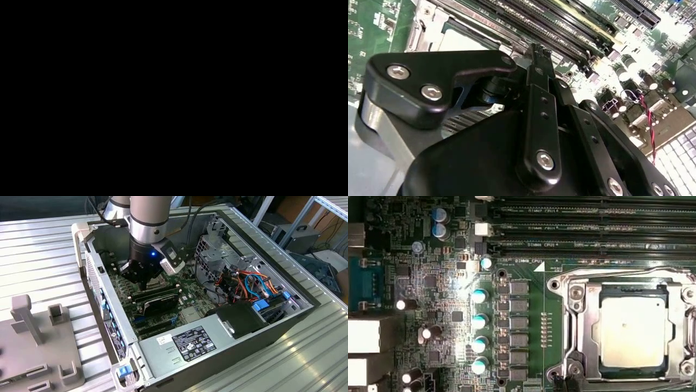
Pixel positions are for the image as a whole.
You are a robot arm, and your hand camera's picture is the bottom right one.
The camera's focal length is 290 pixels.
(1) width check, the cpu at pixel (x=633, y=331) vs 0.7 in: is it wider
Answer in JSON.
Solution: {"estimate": true}
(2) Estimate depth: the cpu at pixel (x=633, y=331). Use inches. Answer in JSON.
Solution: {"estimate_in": 6.8}
